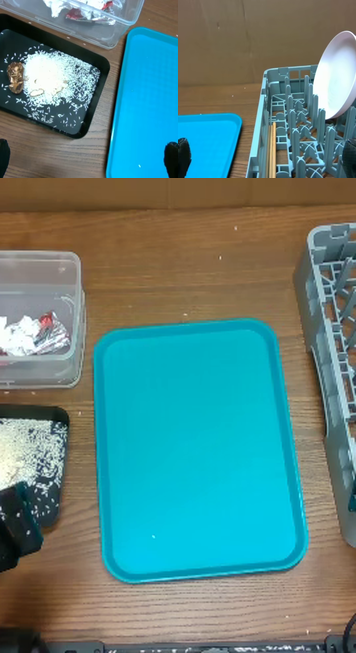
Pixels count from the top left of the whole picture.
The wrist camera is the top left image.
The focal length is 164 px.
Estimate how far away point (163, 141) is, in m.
0.375
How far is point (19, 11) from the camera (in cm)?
38.3
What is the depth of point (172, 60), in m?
0.443
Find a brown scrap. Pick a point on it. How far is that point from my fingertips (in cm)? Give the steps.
Where the fingertips would meet: pixel (86, 148), depth ≈ 9.5 cm
Brown scrap: pixel (15, 76), depth ≈ 32.3 cm
Ahead = object depth − fingertip depth = 32.3 − 9.5 = 22.8 cm
Right of the fingertips ≈ -14.2 cm
Down from the fingertips ≈ -6.1 cm
Total distance = √(ahead² + right² + down²) = √(22.8² + (-14.2)² + (-6.1)²) = 27.5 cm
